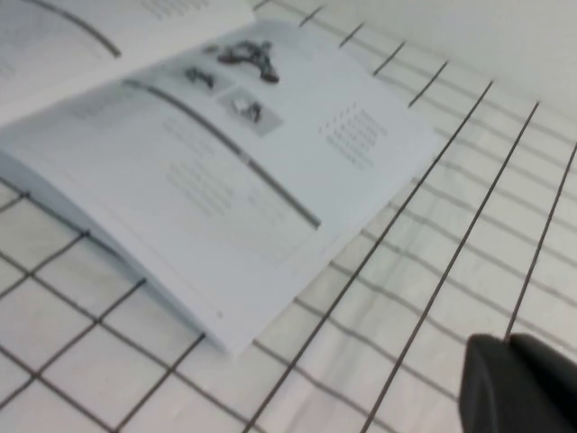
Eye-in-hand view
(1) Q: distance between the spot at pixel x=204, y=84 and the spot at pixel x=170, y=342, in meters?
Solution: 0.195 meters
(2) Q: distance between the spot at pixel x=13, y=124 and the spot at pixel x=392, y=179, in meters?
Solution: 0.260 meters
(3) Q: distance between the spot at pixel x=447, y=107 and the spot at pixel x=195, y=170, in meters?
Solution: 0.269 meters
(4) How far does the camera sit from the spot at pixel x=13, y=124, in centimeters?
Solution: 33.7 centimeters
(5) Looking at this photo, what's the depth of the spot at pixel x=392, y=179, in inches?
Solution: 16.3 inches
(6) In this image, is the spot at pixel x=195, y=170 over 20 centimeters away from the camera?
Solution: Yes
